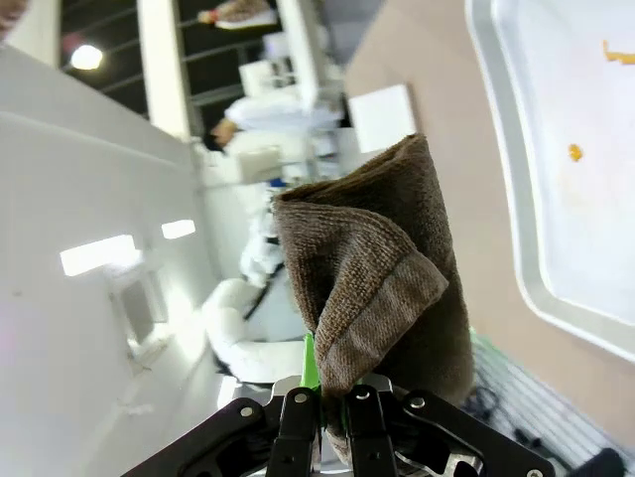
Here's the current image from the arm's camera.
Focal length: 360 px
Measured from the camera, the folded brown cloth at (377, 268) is 10.8 centimeters away.
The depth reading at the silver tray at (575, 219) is 27.8 centimeters.
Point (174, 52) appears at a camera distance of 489.4 centimeters.
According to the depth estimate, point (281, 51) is 453.1 centimeters from the camera.
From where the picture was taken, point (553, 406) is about 53.7 centimeters away.
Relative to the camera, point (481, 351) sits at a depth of 81.2 centimeters.
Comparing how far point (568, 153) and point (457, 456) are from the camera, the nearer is point (457, 456).
